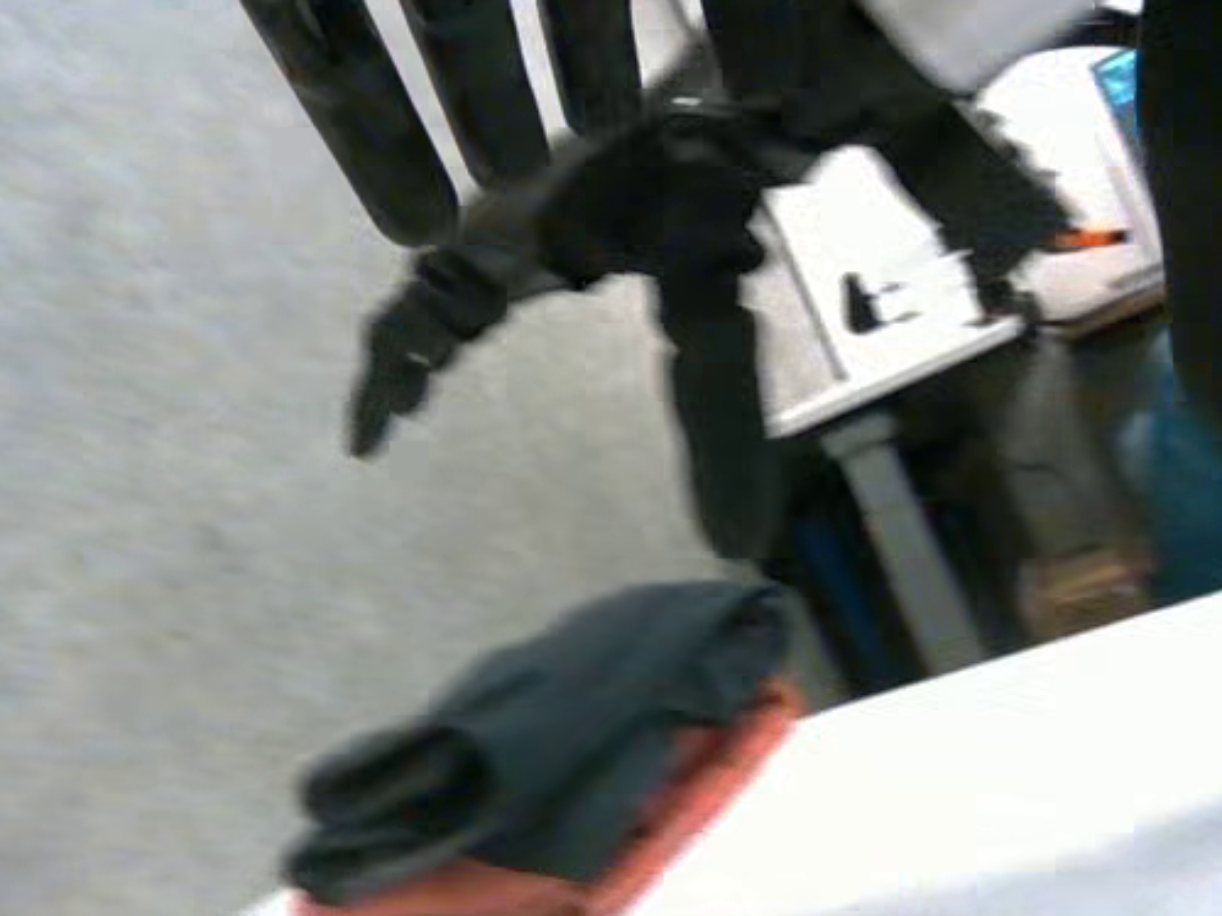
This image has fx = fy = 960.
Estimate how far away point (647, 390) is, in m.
1.62
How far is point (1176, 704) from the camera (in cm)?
40.3
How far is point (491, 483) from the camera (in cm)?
115.9
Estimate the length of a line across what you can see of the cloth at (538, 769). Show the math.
Real size ≈ 27.9 cm
Opposite edges: (322, 903), (785, 617)
Apparent size = sqrt((785 - 322)^2 + (903 - 617)^2) = 544 px
